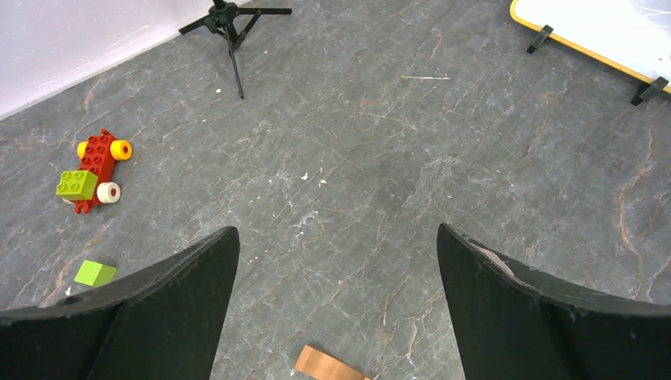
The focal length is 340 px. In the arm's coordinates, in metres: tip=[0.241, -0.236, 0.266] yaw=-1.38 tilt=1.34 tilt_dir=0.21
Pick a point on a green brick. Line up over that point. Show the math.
Green brick: at (75, 188)
Where the gripper would land: (355, 309)
Error right in the image ≈ -0.329 m
Error up in the image ≈ 0.134 m
Image right, in the arm's axes = (cos(yaw), sin(yaw)) = (cos(-1.38), sin(-1.38)) = (0.190, -0.982)
Image up, in the arm's axes = (-sin(yaw), cos(yaw)) = (0.982, 0.190)
Move = error right × image right + error up × image up = -0.329 × (0.190, -0.982) + 0.134 × (0.982, 0.190) = (0.069, 0.349) m
New position = tip + move = (0.241, -0.236) + (0.069, 0.349) = (0.310, 0.113) m
Distance to move = √(0.069² + 0.349²) = 0.356 m
Lined up before moving (within 0.02 m)? 0.356 ≥ 0.02, so no
